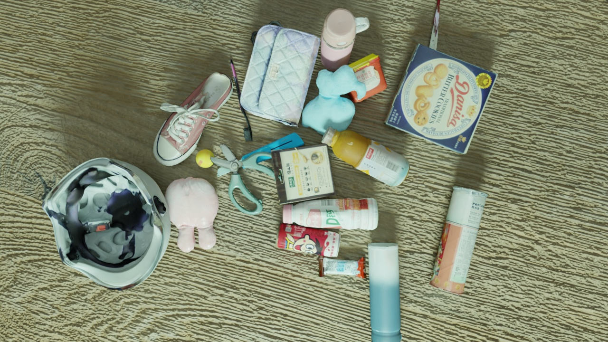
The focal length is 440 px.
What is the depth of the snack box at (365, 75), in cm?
92.4
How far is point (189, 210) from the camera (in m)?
0.909
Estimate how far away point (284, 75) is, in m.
0.886
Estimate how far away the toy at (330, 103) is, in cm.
91.3
